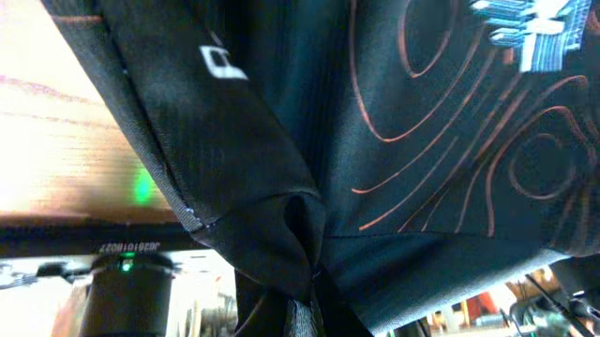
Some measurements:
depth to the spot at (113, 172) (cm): 20.9
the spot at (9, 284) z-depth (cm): 25.2
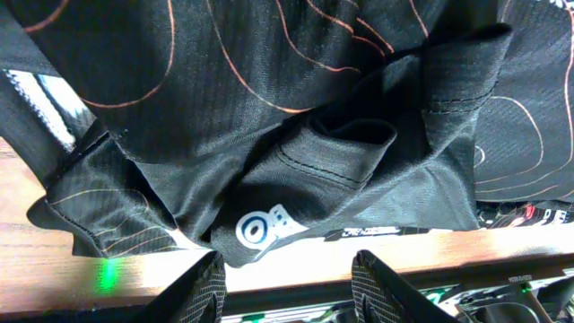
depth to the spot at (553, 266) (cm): 43.0
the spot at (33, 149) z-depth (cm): 10.8
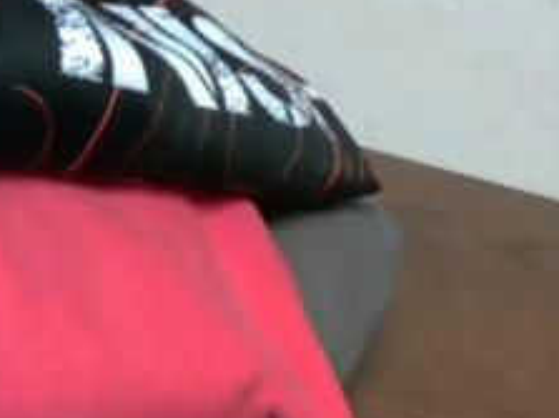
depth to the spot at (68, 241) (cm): 22.6
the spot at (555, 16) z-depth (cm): 53.6
